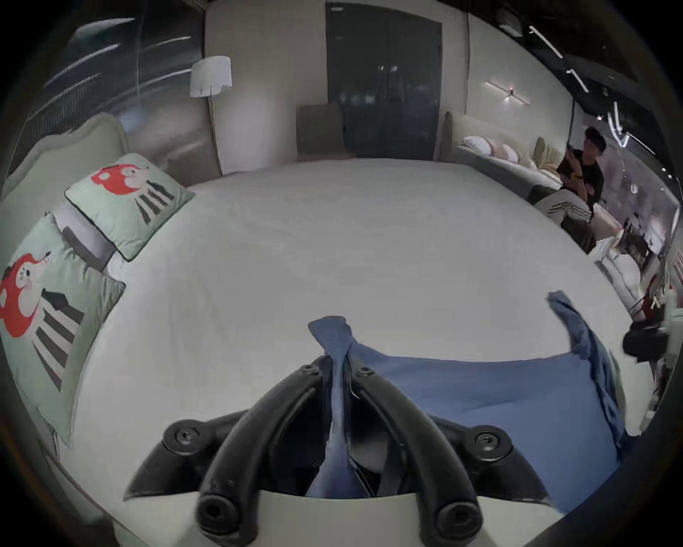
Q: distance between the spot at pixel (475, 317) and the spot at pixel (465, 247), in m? approximately 0.176 m
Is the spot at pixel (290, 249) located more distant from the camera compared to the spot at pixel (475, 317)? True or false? true
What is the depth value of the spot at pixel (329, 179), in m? approximately 0.643 m
